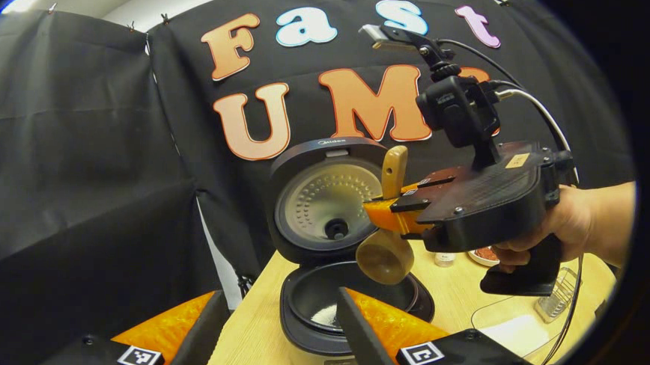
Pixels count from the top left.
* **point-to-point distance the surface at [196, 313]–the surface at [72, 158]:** 76 cm
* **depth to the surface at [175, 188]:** 85 cm
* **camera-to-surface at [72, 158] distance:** 41 cm
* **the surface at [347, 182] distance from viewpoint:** 37 cm
